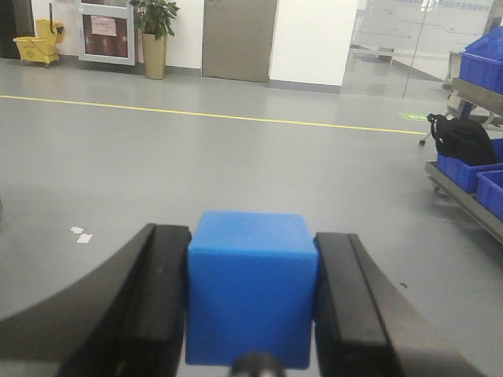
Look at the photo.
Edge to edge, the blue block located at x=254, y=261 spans 32 mm.
